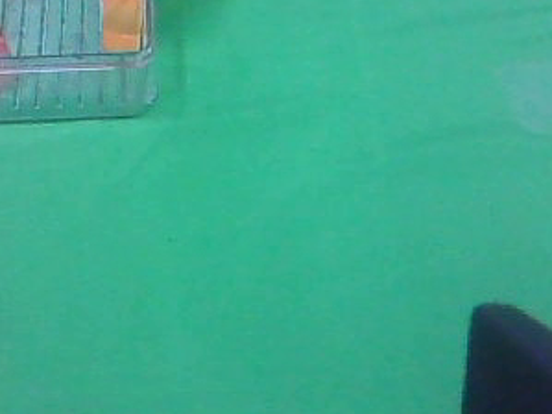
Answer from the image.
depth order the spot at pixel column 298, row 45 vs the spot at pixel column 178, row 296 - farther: The spot at pixel column 298, row 45
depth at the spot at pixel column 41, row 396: 36.5 cm
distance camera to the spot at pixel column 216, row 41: 48.6 cm
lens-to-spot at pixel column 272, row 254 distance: 41.2 cm
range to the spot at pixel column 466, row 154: 45.3 cm
